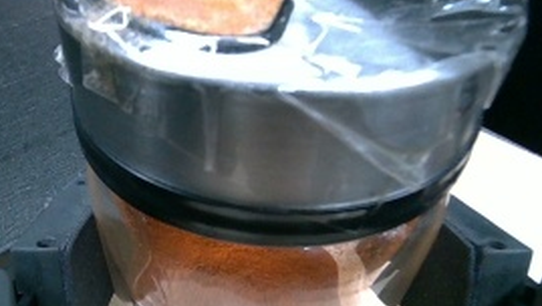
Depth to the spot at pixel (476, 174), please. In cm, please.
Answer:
Around 49.0 centimetres.
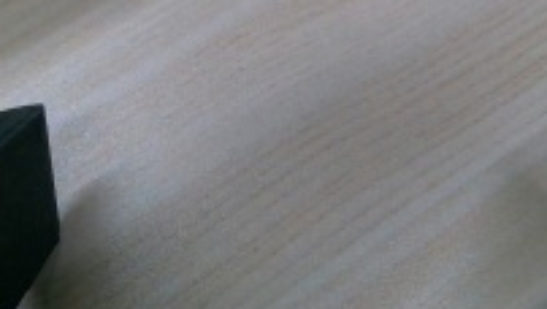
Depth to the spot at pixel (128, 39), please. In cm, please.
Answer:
Around 14.9 centimetres.
